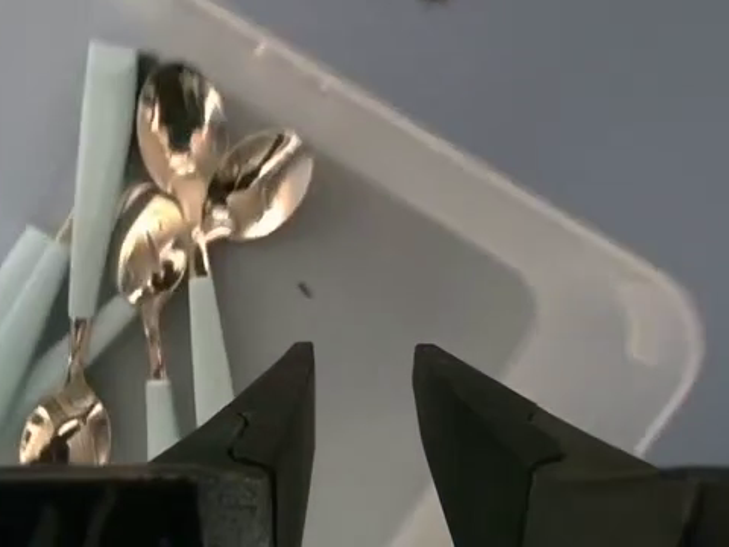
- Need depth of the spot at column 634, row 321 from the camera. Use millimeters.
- Maybe 179 mm.
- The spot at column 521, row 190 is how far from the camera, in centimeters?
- 17.5 cm.
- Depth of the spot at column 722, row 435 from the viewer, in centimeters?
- I'd estimate 18.2 cm.
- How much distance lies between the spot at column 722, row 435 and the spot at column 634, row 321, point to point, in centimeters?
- It's about 5.2 cm.
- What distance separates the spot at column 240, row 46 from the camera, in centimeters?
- 16.9 cm from the camera.
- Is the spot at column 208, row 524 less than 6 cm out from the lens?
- yes
